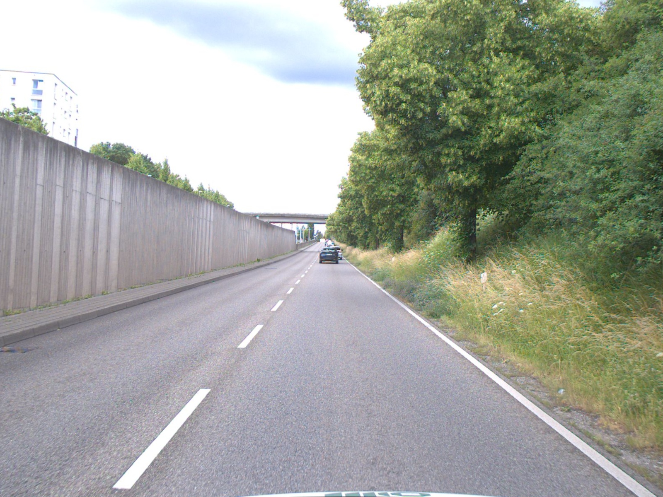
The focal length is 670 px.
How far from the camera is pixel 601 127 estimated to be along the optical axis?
1228cm

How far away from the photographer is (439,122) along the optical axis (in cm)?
1917

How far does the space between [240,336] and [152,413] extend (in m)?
5.26

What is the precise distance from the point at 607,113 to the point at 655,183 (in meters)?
3.49

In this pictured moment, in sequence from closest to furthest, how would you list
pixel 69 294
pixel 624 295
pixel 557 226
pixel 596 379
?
1. pixel 596 379
2. pixel 624 295
3. pixel 69 294
4. pixel 557 226

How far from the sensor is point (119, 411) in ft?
20.7

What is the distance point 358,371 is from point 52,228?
8.43 metres

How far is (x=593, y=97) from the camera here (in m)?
15.5

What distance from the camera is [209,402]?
6.70 meters

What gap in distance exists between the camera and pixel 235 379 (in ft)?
25.8

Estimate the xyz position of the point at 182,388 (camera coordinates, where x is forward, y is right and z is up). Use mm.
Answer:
(7286, -1619, -1450)

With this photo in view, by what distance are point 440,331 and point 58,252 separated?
8154 millimetres

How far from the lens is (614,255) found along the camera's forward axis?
35.6 ft

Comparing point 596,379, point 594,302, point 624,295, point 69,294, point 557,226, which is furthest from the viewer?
point 557,226

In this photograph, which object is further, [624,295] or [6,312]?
[6,312]

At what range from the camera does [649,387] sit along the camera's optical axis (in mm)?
6573

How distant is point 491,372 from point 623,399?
212cm

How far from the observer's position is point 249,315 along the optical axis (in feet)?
49.7

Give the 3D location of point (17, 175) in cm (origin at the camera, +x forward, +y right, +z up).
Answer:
(1232, -573, 127)

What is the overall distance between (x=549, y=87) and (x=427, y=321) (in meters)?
7.28

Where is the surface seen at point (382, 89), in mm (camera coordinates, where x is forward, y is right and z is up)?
(18225, 1400, 4130)

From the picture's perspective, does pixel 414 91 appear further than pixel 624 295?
Yes
